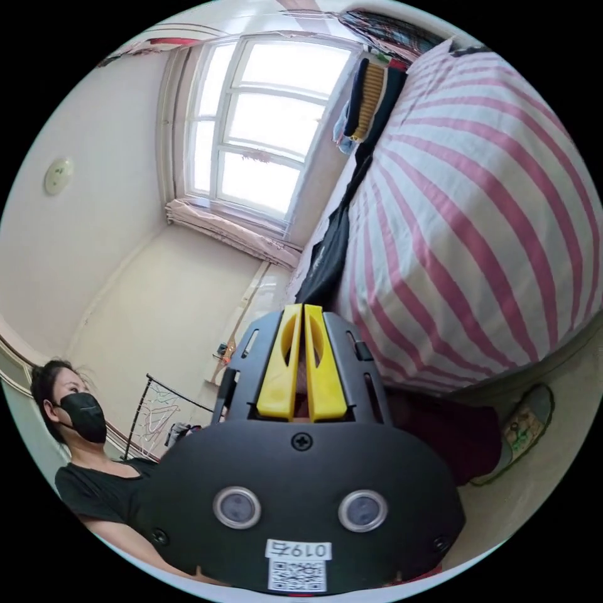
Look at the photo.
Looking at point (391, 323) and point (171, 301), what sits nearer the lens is point (391, 323).
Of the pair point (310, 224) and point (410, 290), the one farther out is point (310, 224).
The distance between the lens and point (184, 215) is 7.4 feet.
